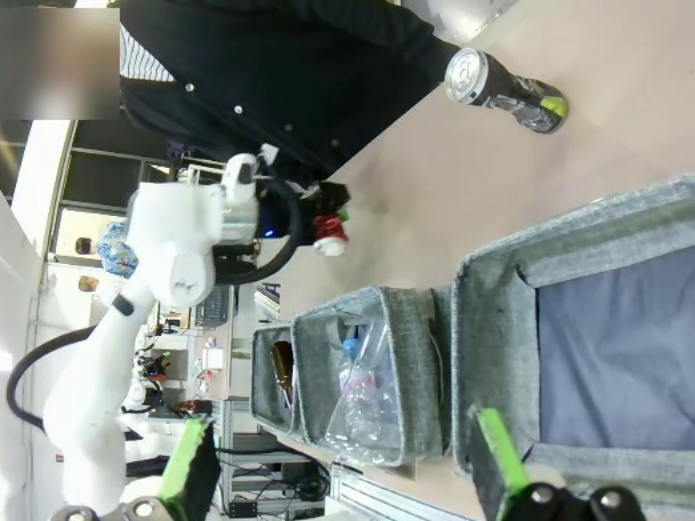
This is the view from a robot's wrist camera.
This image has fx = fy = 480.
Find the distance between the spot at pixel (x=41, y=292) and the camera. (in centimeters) Roughly 472.5 centimeters.
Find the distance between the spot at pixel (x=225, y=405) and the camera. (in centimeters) Roughly 229.5 centimeters.
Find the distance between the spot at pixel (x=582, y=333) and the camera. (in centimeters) Roughly 41.2 centimeters.
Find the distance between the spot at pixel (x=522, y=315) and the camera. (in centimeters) Roughly 47.8 centimeters.
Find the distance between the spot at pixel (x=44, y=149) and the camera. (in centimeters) Roughly 478.0 centimeters.
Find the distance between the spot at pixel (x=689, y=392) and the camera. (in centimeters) Roughly 30.1 centimeters.
